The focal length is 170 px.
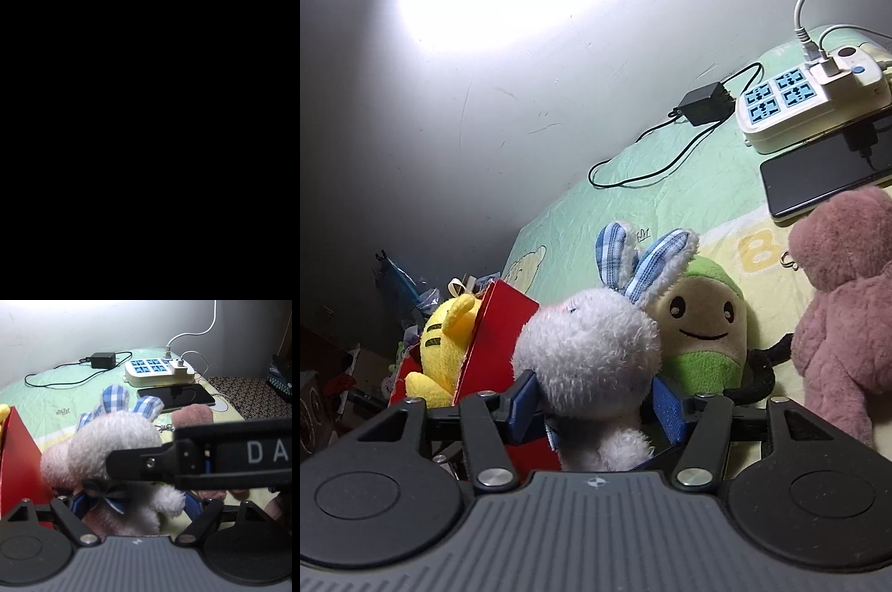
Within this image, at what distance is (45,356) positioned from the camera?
39.2 centimetres

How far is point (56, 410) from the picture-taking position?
31.2 centimetres

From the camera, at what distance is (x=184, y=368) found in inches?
13.68

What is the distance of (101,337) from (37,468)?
17.84 inches

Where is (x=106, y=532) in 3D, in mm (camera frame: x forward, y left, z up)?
(123, 33, -72)

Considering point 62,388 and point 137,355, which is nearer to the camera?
point 62,388

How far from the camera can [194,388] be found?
369 millimetres

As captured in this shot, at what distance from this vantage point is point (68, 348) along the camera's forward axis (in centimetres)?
41.2

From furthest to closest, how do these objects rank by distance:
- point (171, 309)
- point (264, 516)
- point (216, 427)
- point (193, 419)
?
point (171, 309), point (193, 419), point (264, 516), point (216, 427)

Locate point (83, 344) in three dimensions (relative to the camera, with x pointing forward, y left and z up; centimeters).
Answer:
(42.6, 19.0, 31.8)

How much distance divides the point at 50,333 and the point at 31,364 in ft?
0.375

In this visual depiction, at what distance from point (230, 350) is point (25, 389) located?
0.859m

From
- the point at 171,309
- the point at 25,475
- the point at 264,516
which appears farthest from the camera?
the point at 171,309

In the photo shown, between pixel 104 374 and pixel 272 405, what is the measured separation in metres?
0.765

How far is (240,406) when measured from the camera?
1.876 feet

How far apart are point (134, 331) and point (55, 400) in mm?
346

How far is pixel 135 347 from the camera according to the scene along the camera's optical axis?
50.6cm

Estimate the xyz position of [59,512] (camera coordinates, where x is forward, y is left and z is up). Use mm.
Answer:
(75, 46, -35)

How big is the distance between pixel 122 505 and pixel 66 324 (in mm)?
507

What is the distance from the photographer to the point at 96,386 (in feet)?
1.207

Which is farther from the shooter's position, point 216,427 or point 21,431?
point 21,431

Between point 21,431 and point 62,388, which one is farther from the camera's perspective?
point 62,388

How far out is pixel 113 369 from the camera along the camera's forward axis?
42.2cm
